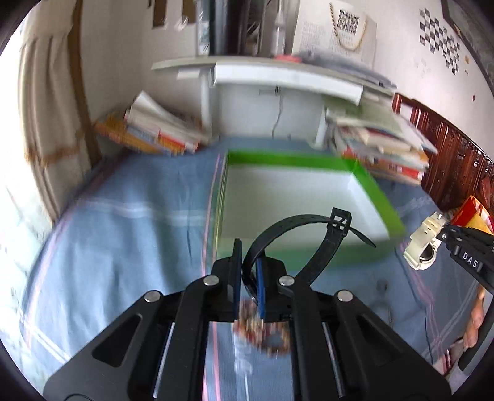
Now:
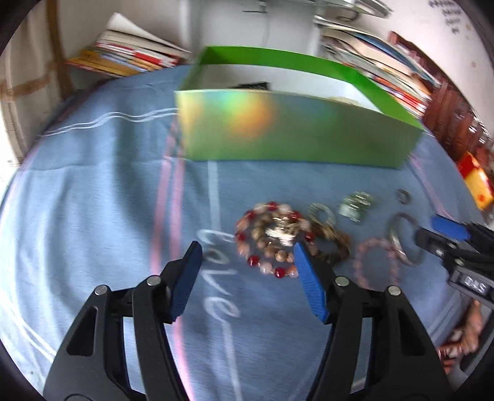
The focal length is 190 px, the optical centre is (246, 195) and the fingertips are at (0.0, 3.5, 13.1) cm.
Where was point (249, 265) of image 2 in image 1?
[260, 347]
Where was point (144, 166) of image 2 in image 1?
[186, 272]
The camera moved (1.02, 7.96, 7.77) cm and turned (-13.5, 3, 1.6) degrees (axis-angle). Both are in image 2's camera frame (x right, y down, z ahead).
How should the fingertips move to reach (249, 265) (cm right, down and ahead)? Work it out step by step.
In image 1: (260, 347)
Lens distortion: too large to triangulate
Depth ≈ 12.5 cm
Right of the camera ≈ 0.2 cm
Down from the camera ≈ 4.8 cm
From the fingertips = (right, down, depth) - fingertips = (0.2, 4.8, 12.5) - (0.0, 3.5, 13.1) = (0.2, 1.3, -0.6) cm
If I closed now, would that point be between the fingertips? maybe
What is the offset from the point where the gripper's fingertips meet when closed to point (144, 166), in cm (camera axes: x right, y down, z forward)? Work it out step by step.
In image 1: (186, 272)
Lens distortion: too large to triangulate
Depth ≈ 16.9 cm
Right of the camera ≈ -10.3 cm
Down from the camera ≈ -3.0 cm
From the fingertips = (right, down, depth) - fingertips = (-10.3, -3.0, 16.9) - (0.0, 3.5, 13.1) = (-10.3, -6.5, 3.8) cm
If I closed now, would that point be between the fingertips? no
